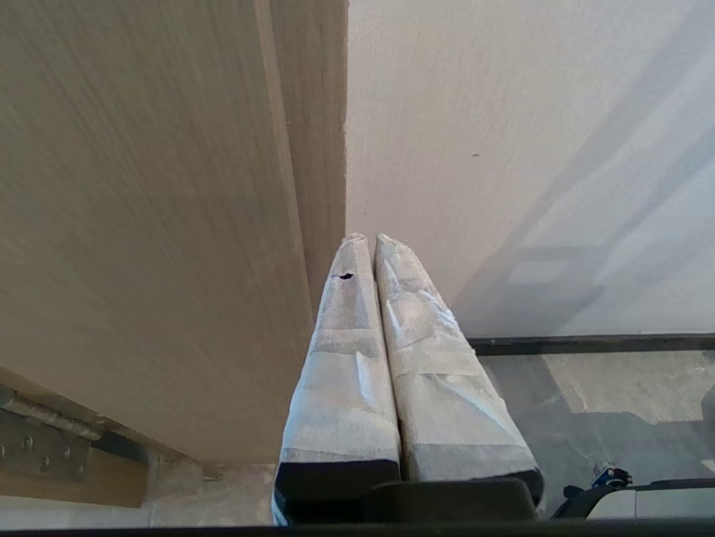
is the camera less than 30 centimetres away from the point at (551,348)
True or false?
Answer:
false
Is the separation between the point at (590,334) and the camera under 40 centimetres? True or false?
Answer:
false
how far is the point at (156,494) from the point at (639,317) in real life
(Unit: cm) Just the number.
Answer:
69.1
